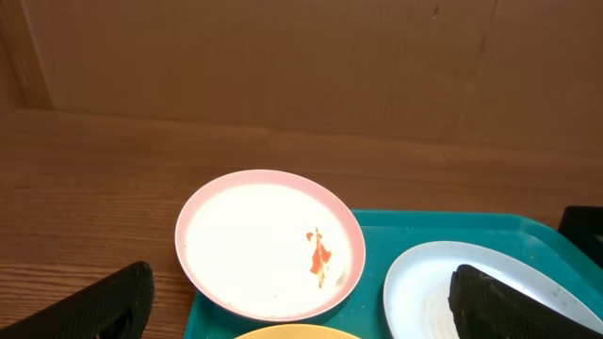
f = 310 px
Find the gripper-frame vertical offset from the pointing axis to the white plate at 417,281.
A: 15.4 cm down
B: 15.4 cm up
A: 15.4 cm down
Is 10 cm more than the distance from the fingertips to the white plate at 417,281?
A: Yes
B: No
B: No
